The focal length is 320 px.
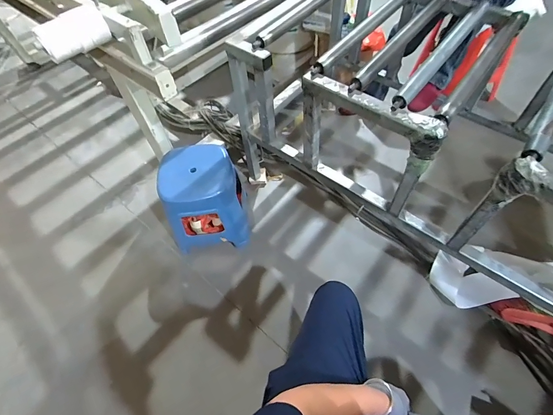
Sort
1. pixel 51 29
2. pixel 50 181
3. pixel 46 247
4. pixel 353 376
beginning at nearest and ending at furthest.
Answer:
pixel 353 376
pixel 51 29
pixel 46 247
pixel 50 181

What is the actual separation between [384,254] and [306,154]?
55.1cm

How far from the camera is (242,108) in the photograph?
1.124 metres

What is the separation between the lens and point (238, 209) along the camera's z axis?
1.184 m

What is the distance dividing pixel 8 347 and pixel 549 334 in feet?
6.184

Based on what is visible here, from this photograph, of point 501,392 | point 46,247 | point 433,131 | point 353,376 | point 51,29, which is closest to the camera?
point 353,376

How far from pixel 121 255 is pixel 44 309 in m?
0.319

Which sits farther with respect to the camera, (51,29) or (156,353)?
(156,353)

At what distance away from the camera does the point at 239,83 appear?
1039 millimetres

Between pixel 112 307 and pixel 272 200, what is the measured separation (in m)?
0.756

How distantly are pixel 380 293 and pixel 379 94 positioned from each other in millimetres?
969

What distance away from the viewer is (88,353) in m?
1.133

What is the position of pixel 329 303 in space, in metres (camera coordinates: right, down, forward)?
(0.111, 0.201, 0.664)

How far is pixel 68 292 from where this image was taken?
125.8cm

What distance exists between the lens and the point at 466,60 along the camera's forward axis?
48.19 inches

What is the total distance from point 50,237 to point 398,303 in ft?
4.831

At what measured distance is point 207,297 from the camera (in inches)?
47.37

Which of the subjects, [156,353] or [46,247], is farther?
[46,247]

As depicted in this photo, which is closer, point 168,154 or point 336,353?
point 336,353

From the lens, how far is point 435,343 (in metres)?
1.077

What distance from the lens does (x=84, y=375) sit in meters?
1.094

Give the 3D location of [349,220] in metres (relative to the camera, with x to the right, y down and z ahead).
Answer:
(0.312, 0.054, 1.355)

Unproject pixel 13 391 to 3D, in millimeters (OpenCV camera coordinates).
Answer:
(-884, 618, 1084)
